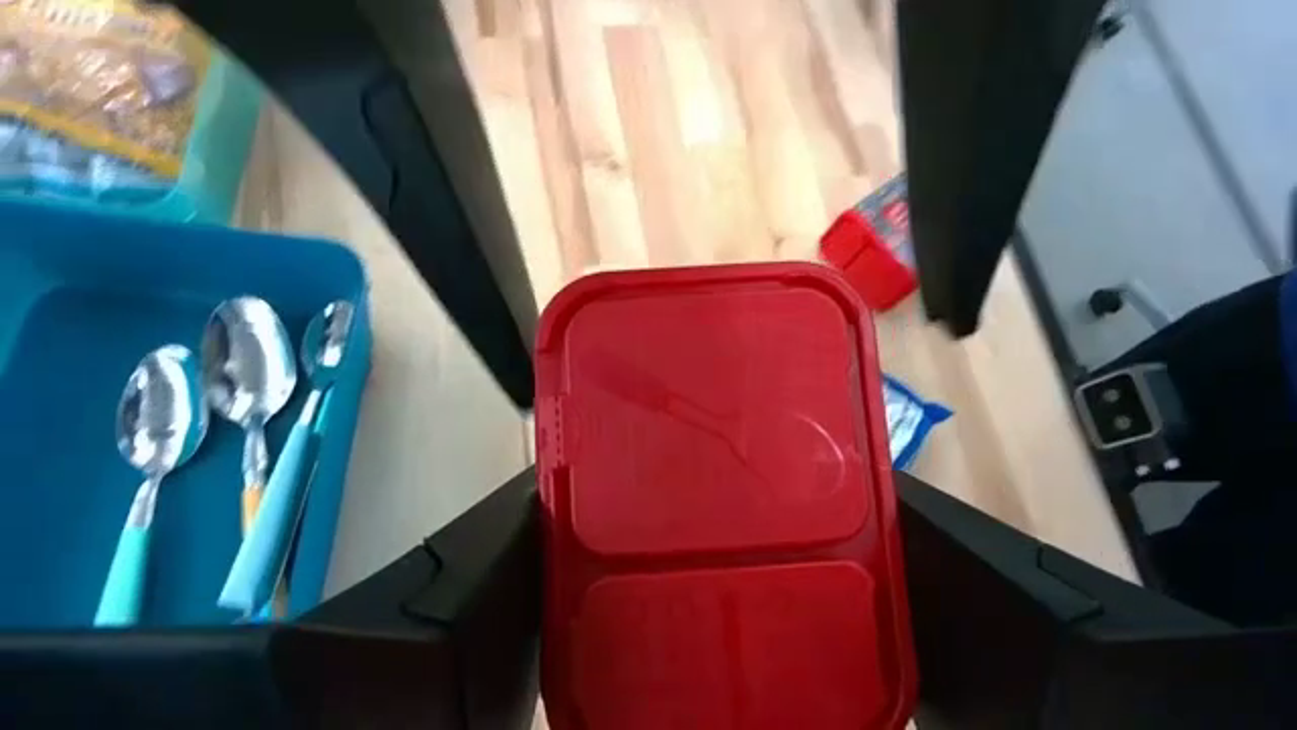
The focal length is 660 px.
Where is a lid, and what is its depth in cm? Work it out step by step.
Pixel: (708, 487)
Opposite edges: (542, 503), (897, 494)
Apparent size = √((897 − 542)² + (503 − 494)²) = 355 px
True size ≈ 4.5 cm
Depth = focal length × true size / apparent size = 660 × 4.5 / 355 = 8.4 cm
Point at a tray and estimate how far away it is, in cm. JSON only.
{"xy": [82, 274], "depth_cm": 33.1}
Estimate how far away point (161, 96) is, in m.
0.314
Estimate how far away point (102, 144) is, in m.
0.305
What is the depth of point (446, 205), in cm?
8.7
